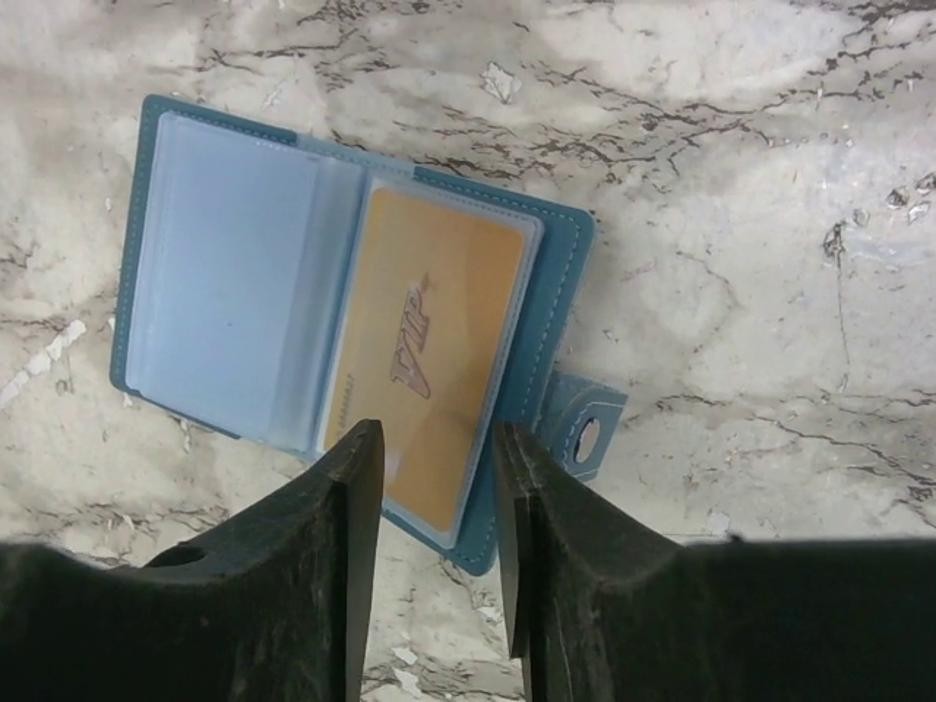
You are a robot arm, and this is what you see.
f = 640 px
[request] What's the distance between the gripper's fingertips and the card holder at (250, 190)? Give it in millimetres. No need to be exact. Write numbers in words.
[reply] One hundred millimetres
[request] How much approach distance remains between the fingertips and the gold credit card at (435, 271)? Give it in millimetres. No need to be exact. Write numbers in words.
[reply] Forty-three millimetres
